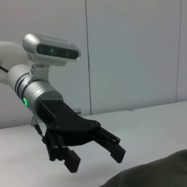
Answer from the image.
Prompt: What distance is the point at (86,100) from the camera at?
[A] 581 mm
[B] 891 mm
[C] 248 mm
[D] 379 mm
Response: [B] 891 mm

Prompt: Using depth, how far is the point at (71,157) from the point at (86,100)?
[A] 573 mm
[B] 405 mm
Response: [A] 573 mm

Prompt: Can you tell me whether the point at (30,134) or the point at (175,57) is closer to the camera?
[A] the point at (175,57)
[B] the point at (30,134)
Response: [B] the point at (30,134)

